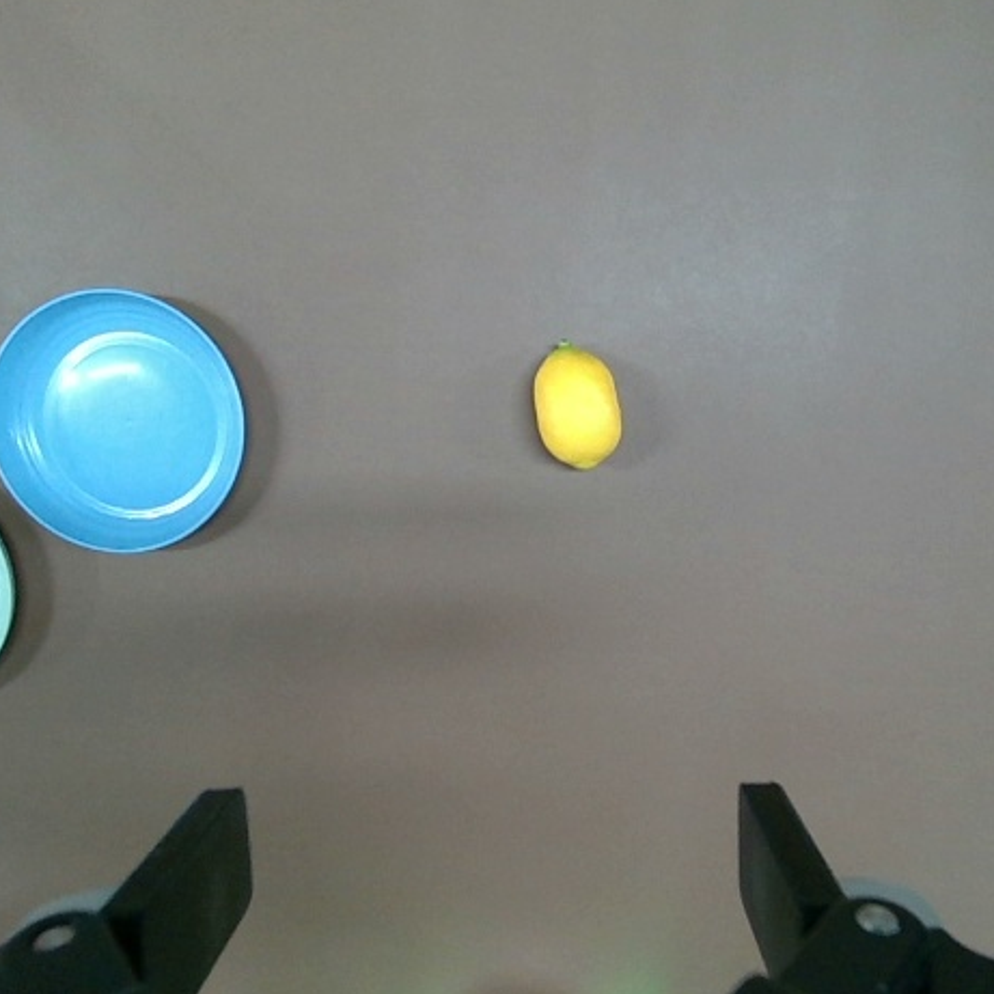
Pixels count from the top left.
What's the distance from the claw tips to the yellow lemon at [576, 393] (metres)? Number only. 0.426
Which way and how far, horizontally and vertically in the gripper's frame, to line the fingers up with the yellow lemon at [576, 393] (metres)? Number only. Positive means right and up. 0.033, 0.080
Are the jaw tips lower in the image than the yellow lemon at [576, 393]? yes
